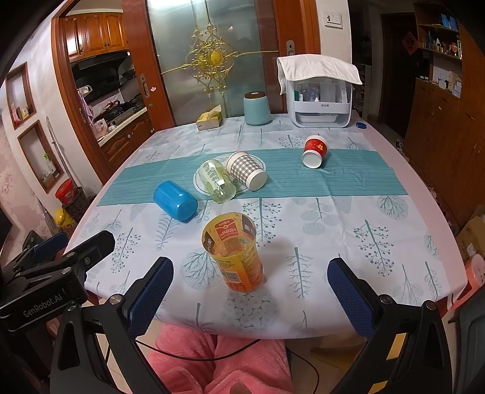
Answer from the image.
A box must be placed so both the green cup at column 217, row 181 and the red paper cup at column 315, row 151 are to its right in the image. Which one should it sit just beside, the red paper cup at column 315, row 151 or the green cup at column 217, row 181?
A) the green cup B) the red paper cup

A) the green cup

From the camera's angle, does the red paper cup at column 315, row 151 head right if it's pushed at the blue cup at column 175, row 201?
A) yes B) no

B) no

